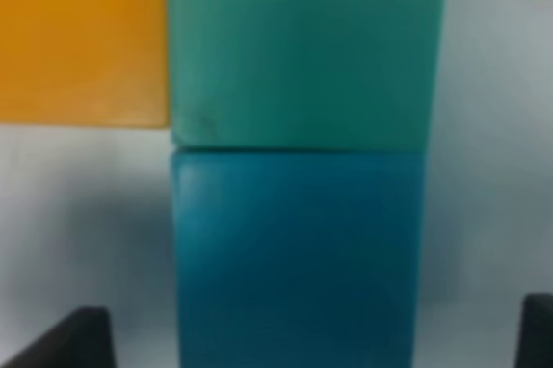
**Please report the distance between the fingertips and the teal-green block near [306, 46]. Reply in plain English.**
Distance from the claw tips to the teal-green block near [306, 46] is estimated at 6.0 centimeters.

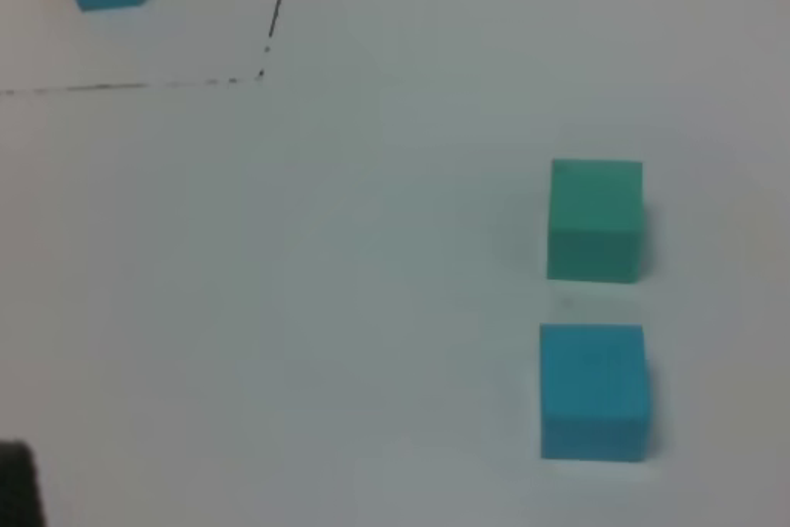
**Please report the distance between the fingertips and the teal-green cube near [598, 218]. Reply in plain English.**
Distance from the claw tips to the teal-green cube near [598, 218] is estimated at 29.8 centimeters.

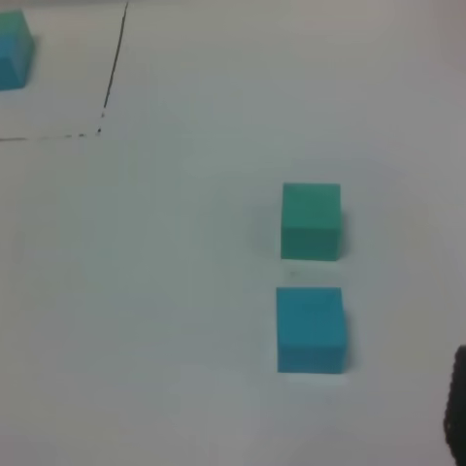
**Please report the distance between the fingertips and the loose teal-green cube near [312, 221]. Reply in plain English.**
Distance from the claw tips to the loose teal-green cube near [312, 221] is estimated at 29.7 centimeters.

